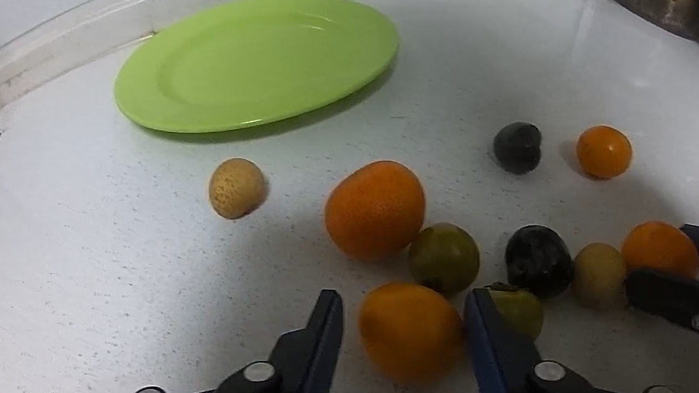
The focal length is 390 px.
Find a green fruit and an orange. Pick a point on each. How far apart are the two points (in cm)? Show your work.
Green fruit: pixel (444, 259), depth ≈ 13.9 cm
Orange: pixel (374, 214), depth ≈ 14.0 cm
Difference in the image plane ≈ 3.0 cm
Depth difference = 14.0 - 13.9 = 0.1 cm
Straight-line distance = √(difference in the image plane² + depth difference²) = √(3.0² + 0.1²) = 3.0 cm
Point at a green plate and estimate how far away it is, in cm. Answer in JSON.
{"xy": [252, 61], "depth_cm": 26.2}
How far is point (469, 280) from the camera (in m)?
0.14
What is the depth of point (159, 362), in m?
0.12
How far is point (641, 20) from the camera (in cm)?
49.6
